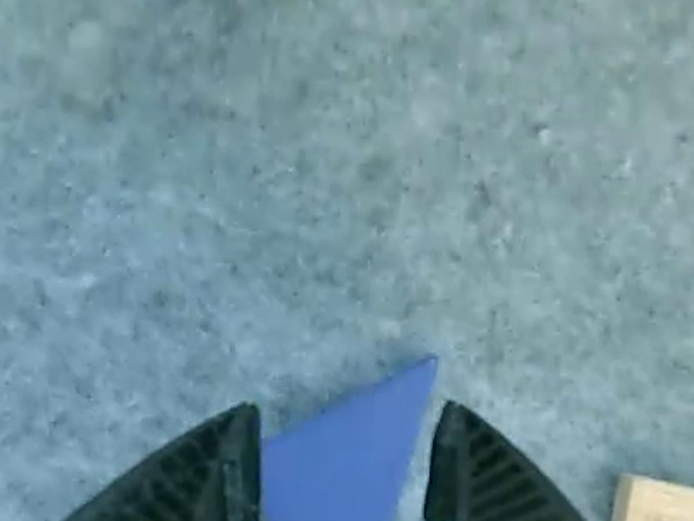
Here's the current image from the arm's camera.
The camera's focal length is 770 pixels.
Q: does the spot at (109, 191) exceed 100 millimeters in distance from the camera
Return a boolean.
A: True
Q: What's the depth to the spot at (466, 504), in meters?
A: 0.102
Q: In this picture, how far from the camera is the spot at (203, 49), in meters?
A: 0.185
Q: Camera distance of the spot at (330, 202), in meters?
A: 0.177
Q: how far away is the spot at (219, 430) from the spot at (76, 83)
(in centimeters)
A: 10.7
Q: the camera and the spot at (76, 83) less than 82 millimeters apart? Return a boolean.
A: False
